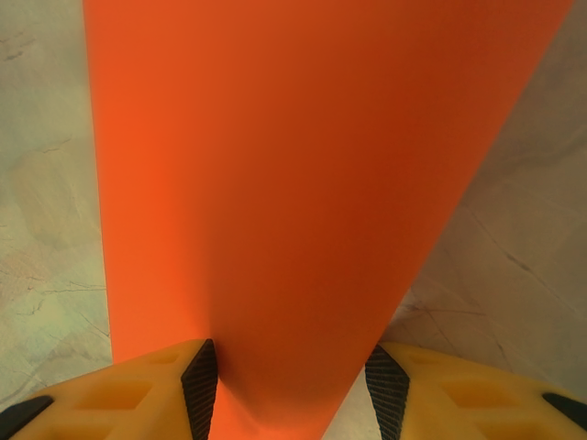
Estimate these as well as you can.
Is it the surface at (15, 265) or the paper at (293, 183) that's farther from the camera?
surface at (15, 265)
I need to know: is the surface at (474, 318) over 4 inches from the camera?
No.
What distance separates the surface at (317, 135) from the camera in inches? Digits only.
2.6
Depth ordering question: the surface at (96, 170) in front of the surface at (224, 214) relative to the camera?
No.
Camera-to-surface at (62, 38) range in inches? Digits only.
3.6
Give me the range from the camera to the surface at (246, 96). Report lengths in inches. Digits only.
2.8
